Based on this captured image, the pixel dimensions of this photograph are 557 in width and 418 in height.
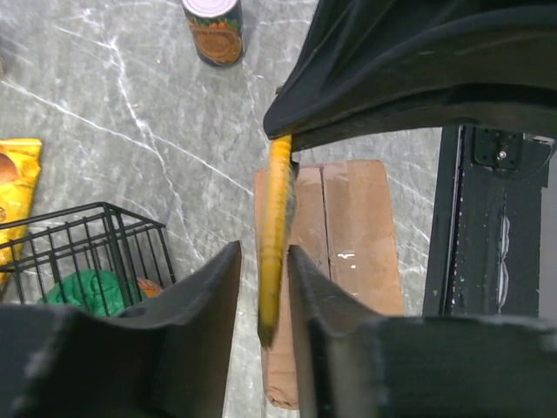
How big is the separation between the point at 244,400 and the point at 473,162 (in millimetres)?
452

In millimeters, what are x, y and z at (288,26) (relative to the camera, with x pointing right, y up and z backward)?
(17, 285, -522)

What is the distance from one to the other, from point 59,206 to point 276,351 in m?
0.394

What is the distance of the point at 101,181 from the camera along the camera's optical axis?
1.551 ft

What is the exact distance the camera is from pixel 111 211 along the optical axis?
32.4cm

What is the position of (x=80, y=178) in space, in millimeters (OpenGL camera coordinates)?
(-275, 45, -473)

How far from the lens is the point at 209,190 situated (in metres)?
0.474

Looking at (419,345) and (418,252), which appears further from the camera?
(418,252)

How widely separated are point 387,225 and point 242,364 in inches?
11.51

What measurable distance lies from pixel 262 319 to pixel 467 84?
9.3 centimetres

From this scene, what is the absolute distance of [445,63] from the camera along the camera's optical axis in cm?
8.2

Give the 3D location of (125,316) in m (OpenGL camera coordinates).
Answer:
(-0.032, -0.022, -0.071)

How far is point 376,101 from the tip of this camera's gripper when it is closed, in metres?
0.076

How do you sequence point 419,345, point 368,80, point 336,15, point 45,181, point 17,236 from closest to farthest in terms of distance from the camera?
point 419,345
point 368,80
point 336,15
point 17,236
point 45,181

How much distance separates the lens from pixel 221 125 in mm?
491

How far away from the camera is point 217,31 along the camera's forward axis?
425 millimetres

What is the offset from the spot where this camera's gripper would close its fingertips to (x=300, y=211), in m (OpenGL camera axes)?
(0.023, 0.018, -0.100)

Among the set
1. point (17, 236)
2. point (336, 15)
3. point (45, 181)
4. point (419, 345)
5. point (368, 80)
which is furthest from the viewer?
point (45, 181)

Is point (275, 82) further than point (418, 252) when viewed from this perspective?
Yes

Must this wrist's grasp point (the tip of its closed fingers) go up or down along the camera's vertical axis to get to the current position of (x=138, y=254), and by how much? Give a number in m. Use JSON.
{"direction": "down", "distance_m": 0.040}

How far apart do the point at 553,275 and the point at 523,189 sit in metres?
0.124

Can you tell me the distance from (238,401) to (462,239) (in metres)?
0.369

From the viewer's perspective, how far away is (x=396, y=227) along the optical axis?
47.2 centimetres

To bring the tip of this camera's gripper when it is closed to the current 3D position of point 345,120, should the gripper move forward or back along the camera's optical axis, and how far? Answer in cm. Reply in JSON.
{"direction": "back", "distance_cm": 2.4}

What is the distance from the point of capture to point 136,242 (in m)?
0.453

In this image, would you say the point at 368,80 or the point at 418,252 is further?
the point at 418,252

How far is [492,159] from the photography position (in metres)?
0.485
